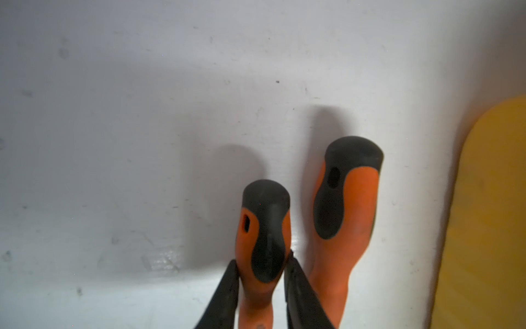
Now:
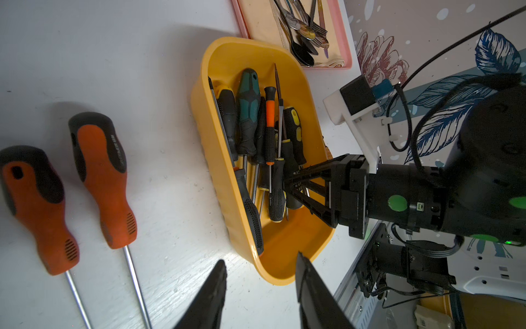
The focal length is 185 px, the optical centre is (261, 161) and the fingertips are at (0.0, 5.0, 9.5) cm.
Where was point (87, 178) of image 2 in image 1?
[331, 239]
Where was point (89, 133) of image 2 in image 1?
[363, 179]
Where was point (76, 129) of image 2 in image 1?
[347, 166]
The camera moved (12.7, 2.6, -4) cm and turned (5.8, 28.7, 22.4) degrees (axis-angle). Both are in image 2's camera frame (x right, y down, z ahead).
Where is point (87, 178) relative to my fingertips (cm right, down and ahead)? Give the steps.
In image 1: (331, 239)
Lens distortion: small
Without the rotation = (331, 239) rotated by (-5.8, -28.7, -22.4) degrees = (265, 239)
Disparity in x = 265 - 87 = 178 px
Pixels from centre = 265 - 261 = 4 px
Depth = (focal length × move right - pixels from centre × move ahead) / disparity = (185 × 12.7 - 4 × (-4)) / 178 = (2349.5 - (-16)) / 178 = 2365.5 / 178 = 13.3 cm
Right of the camera = (x - centre x) × depth / focal length = (87 - 261) × 13.3 / 185 = -12.5 cm
Down from the camera = (y - centre y) × depth / focal length = (178 - 161) × 13.3 / 185 = 1.2 cm
Offset = (right, down, depth) - fingertips = (-12.5, 1.2, 13.3) - (0.0, 5.0, 9.5) = (-12.5, -3.8, 3.8) cm
Would closing now pinch that exact spot? no
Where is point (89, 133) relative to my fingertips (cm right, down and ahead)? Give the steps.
In image 1: (363, 179)
Lens distortion: small
Without the rotation = (363, 179) rotated by (-5.8, -28.7, -22.4) degrees = (266, 176)
Disparity in x = 266 - 89 = 177 px
Pixels from centre = 266 - 261 = 5 px
Depth = (focal length × move right - pixels from centre × move ahead) / disparity = (185 × 12.7 - 5 × (-4)) / 177 = (2349.5 - (-20)) / 177 = 2369.5 / 177 = 13.4 cm
Right of the camera ≈ -12.6 cm
Down from the camera ≈ -1.9 cm
Offset = (right, down, depth) - fingertips = (-12.6, -1.9, 13.4) - (0.0, 5.0, 9.5) = (-12.6, -6.9, 3.9) cm
Would closing now pinch that exact spot? no
